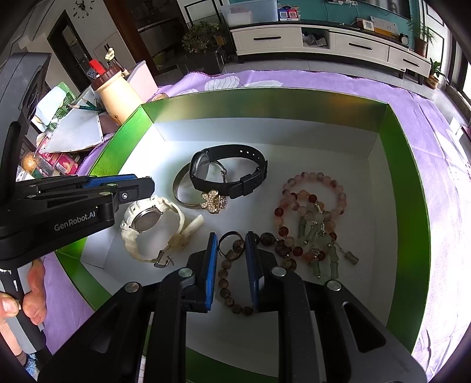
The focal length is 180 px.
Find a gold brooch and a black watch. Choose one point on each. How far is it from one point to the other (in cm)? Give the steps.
Gold brooch: pixel (215, 202), depth ≈ 15.7 cm
Black watch: pixel (244, 186), depth ≈ 15.4 cm
Offset in the image plane ≈ 2.9 cm
Depth offset = 15.7 - 15.4 = 0.3 cm
Total distance = √(offset in the image plane² + depth offset²) = √(2.9² + 0.3²) = 2.9 cm
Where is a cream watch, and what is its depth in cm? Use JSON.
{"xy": [143, 214], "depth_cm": 14.9}
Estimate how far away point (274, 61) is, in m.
1.289
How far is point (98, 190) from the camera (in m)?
0.086
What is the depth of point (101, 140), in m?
0.278
